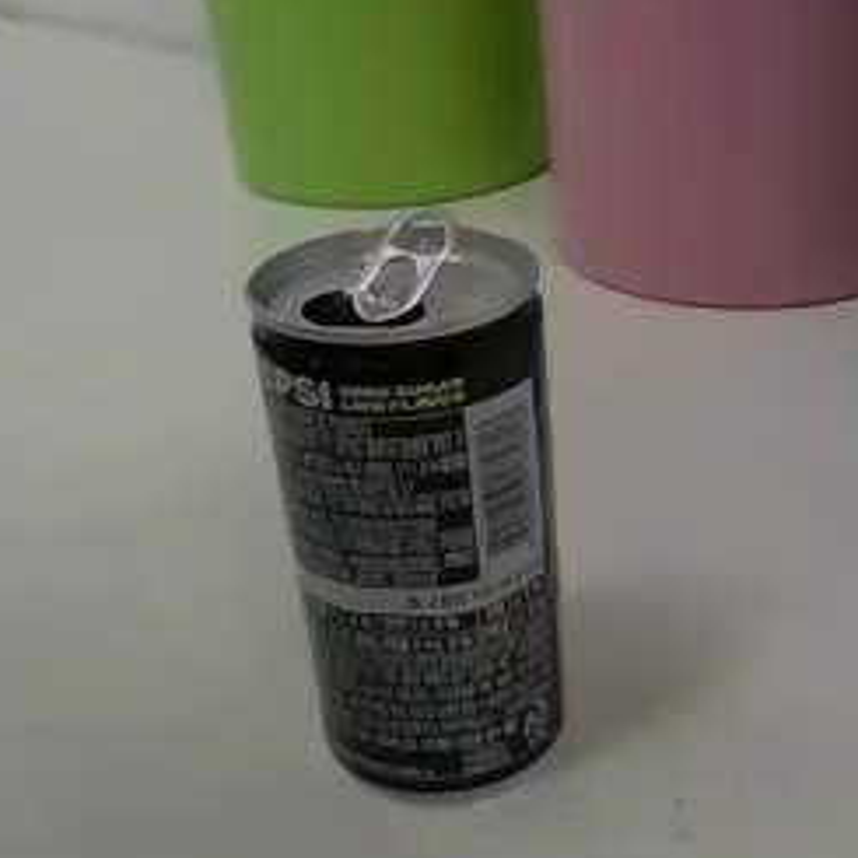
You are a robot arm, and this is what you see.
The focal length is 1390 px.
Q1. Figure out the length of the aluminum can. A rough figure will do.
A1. around 11 cm

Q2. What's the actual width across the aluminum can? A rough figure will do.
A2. I'd estimate 5 cm.

